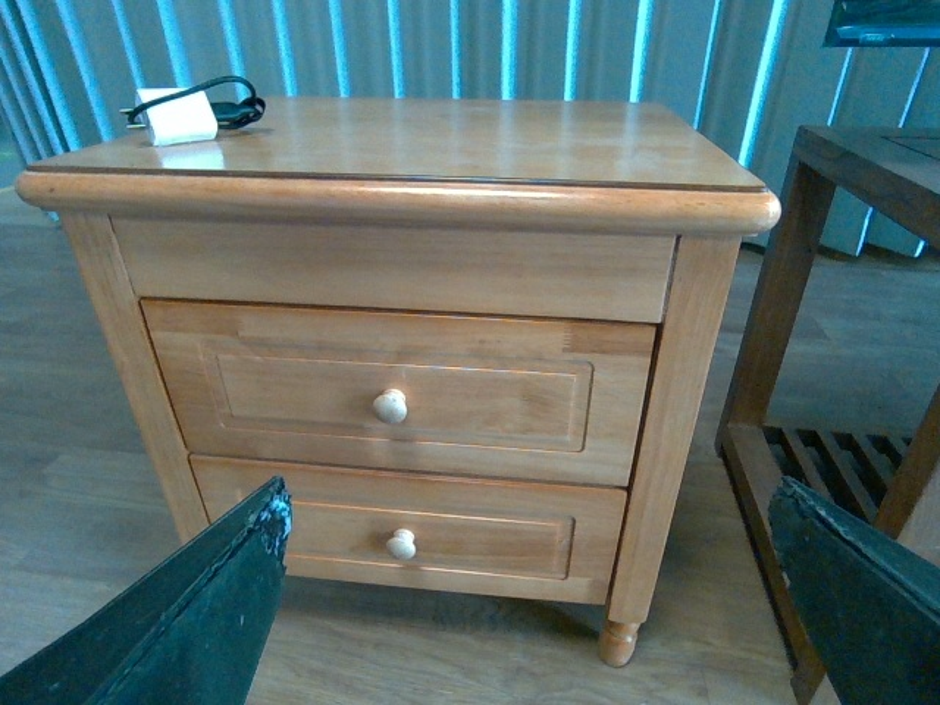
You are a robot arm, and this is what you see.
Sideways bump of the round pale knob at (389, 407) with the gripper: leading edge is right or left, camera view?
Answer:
Left
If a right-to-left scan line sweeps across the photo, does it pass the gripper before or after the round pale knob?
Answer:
Before
